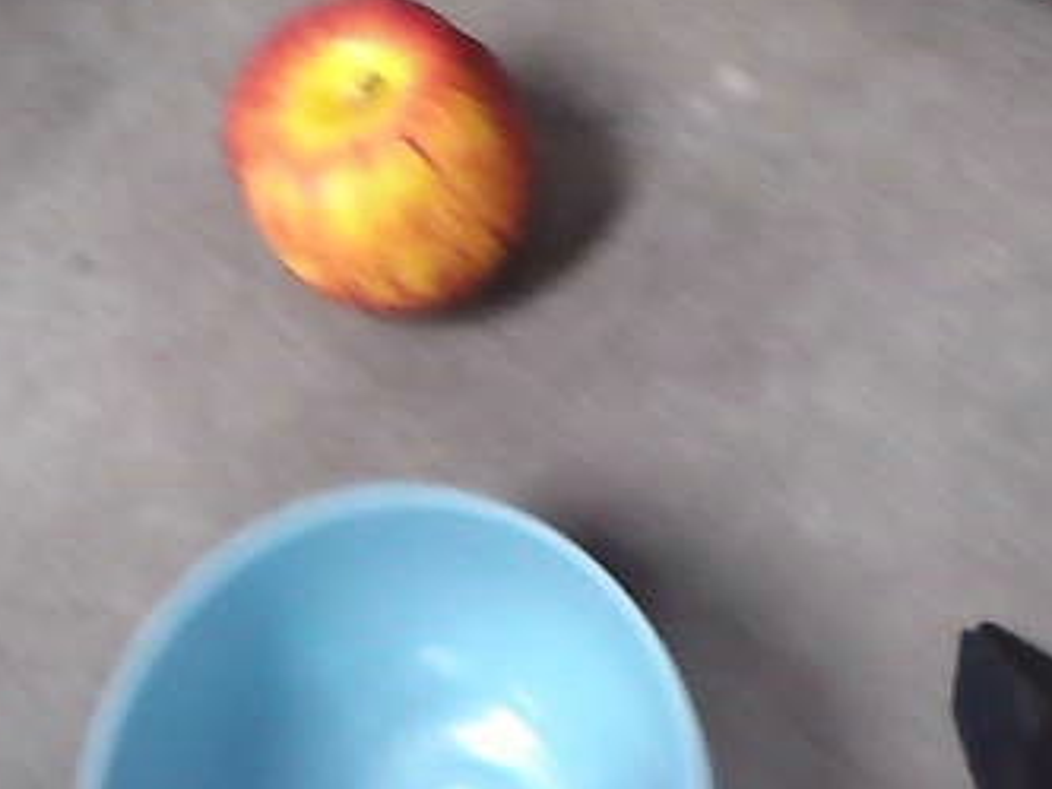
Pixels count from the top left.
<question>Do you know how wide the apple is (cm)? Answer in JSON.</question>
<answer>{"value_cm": 6.8}</answer>
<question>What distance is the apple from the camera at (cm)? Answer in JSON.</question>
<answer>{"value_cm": 32.3}</answer>
